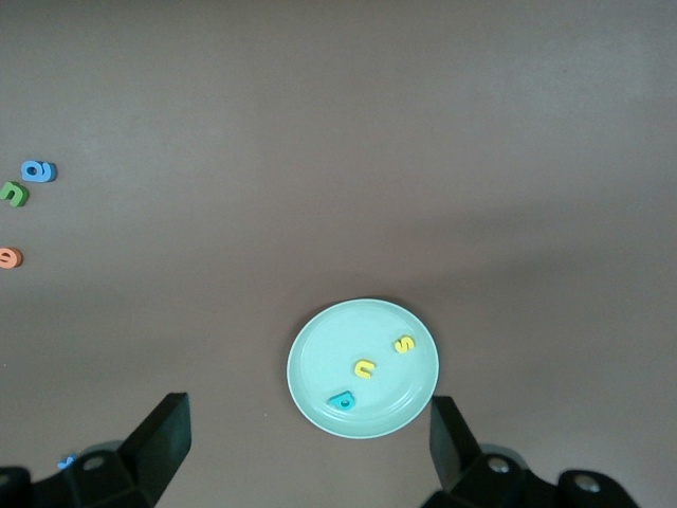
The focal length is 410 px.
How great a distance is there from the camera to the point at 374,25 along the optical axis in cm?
46.7

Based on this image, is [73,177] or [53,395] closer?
[73,177]

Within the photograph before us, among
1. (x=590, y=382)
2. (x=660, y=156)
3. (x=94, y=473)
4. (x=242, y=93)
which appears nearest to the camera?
(x=94, y=473)

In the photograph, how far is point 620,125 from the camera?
19.80 inches

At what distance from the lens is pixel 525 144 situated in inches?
19.77

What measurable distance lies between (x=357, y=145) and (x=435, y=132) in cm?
9.6

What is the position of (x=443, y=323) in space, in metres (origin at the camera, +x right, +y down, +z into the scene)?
(0.137, 0.090, 0.547)

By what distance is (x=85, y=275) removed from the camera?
511 mm

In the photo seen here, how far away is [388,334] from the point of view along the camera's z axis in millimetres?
542

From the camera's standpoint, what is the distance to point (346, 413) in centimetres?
56.0

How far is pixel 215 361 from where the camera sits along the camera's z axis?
54.3 cm

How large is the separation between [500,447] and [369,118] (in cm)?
49.1

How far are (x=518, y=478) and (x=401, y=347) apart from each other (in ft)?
1.470

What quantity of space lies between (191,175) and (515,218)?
40.6cm

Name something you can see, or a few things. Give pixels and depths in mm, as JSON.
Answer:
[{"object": "green plate", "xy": [328, 360], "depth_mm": 546}]

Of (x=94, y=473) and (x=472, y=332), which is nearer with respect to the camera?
(x=94, y=473)

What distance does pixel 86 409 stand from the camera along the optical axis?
0.549 meters

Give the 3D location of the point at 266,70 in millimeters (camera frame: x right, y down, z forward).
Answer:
(-87, -214, 471)
